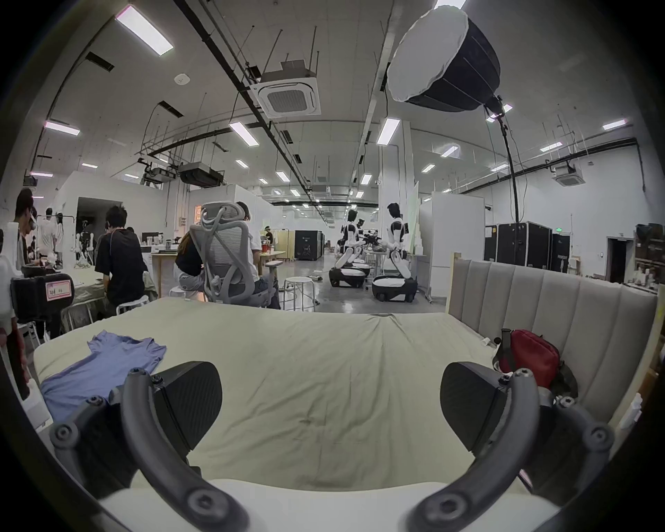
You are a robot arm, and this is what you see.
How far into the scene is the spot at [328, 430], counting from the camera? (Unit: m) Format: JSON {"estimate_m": 0.34}
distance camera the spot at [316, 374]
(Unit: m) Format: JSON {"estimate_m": 0.55}
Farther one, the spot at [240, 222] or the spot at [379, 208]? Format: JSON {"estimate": "spot at [379, 208]"}
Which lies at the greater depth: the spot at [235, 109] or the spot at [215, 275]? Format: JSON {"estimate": "spot at [235, 109]"}
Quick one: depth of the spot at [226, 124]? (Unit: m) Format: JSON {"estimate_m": 3.99}
